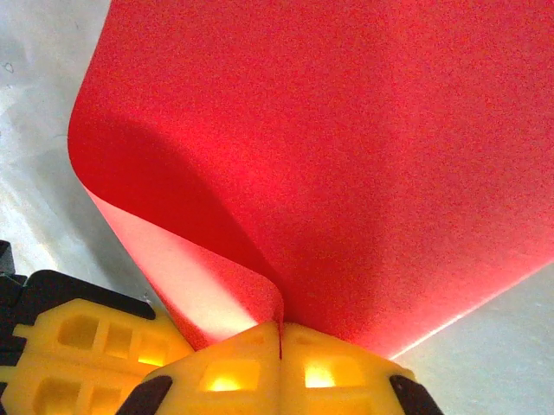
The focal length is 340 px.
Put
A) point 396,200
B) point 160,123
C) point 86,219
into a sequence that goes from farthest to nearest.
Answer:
point 86,219, point 160,123, point 396,200

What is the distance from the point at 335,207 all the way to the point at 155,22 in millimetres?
56

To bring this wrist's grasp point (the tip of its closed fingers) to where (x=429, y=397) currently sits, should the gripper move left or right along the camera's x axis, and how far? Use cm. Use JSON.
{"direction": "right", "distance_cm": 2.5}

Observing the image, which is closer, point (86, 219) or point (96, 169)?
point (96, 169)

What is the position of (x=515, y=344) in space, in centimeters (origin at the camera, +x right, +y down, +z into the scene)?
(4.3, 2.4, 6.0)

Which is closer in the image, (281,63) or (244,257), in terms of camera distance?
(281,63)

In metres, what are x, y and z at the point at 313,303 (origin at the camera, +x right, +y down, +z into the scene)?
(0.009, 0.022, 0.081)

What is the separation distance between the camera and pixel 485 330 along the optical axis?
0.062 m

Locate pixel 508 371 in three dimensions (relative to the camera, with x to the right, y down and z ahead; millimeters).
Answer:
(43, 30, 63)

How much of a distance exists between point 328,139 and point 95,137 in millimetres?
68

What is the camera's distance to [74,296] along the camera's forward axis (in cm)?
10.2

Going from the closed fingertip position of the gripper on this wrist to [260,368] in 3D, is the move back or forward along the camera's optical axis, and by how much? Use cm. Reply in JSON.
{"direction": "back", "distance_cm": 2.6}

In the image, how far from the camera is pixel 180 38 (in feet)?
0.235

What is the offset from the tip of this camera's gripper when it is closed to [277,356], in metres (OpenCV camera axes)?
(-0.001, -0.005, -0.023)

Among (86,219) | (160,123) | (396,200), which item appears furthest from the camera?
(86,219)

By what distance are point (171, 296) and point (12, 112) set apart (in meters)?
0.096

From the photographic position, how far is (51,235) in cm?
15.0

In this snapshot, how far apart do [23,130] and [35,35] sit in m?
0.042

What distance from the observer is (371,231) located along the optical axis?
67mm

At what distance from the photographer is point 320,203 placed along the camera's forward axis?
0.230 feet

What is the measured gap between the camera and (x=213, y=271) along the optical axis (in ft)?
0.303

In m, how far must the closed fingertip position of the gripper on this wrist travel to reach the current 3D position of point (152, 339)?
0.045

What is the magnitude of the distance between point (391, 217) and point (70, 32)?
0.099 meters

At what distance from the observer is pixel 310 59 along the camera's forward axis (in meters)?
0.061

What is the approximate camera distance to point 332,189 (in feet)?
0.222

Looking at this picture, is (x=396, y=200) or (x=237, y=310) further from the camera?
(x=237, y=310)
